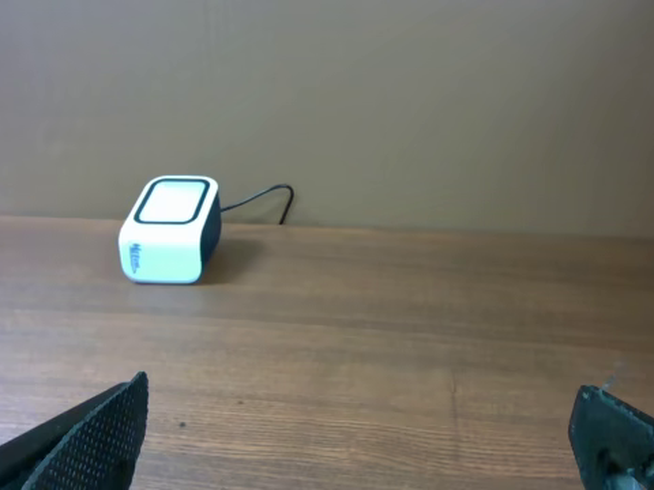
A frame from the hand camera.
The white barcode scanner lies ahead of the gripper tips, along the gripper axis, by 14.3 in.
To reach the white barcode scanner, the hand has to go left.
